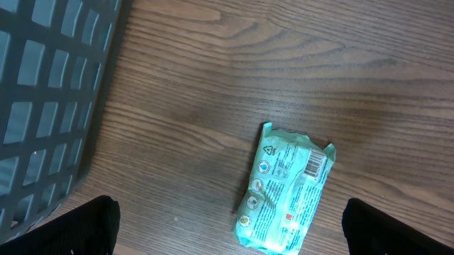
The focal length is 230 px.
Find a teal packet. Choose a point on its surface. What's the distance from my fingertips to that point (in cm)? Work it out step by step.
Where the fingertips would meet: at (225, 209), depth ≈ 9.5 cm
Teal packet: at (292, 166), depth ≈ 22.5 cm
Ahead = object depth - fingertip depth = 22.5 - 9.5 = 13.0 cm
Right of the fingertips ≈ 6.4 cm
Down from the fingertips ≈ 0.4 cm
Total distance = √(ahead² + right² + down²) = √(13.0² + 6.4² + 0.4²) = 14.5 cm
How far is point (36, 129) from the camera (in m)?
0.152
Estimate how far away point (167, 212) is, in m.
0.263
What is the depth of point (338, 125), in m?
0.243
